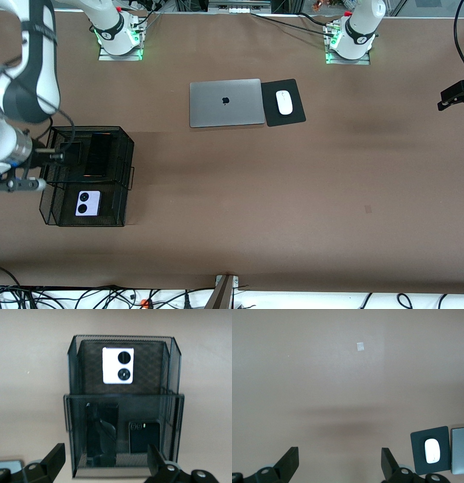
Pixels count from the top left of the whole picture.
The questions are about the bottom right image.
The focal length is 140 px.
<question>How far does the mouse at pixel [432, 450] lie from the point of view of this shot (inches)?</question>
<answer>It's 22.7 in away.</answer>
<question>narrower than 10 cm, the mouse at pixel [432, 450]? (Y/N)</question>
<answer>Y</answer>
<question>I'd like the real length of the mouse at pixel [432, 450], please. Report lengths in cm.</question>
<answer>10.7 cm or so.</answer>
